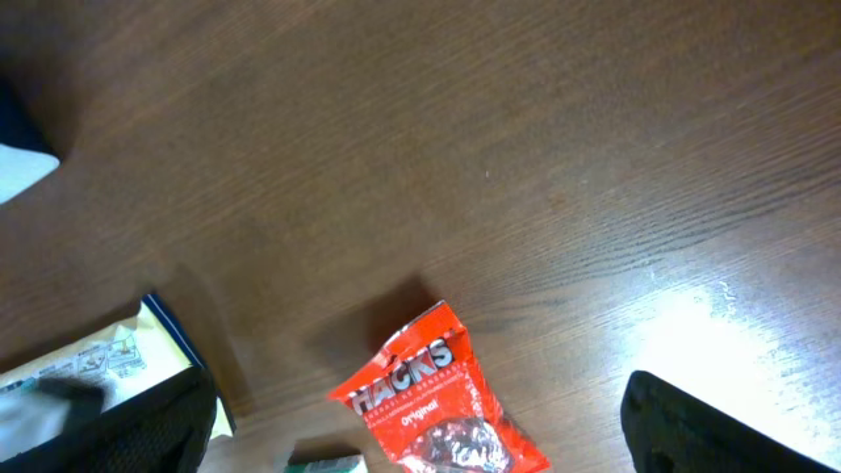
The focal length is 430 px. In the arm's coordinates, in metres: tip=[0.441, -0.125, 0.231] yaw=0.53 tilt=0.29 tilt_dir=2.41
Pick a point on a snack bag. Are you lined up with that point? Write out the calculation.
Snack bag: pixel (422, 398)
Where the gripper would land: (445, 233)
Offset right in the picture ≈ -0.014 m
Offset up in the picture ≈ -0.118 m
Picture right, in the arm's axes = (cos(yaw), sin(yaw)) = (cos(0.53), sin(0.53)) = (0.863, 0.506)
Picture up, in the arm's axes = (-sin(yaw), cos(yaw)) = (-0.506, 0.863)
Move = offset right × picture right + offset up × picture up = -0.014 × (0.863, 0.506) + (-0.118) × (-0.506, 0.863) = (0.048, -0.109) m
Target = tip + move = (0.441, -0.125) + (0.048, -0.109) = (0.489, -0.234) m
Length of the move = √(0.048² + (-0.109)²) = 0.119 m
Lined up (within 0.02 m)? 0.119 ≥ 0.02, so no
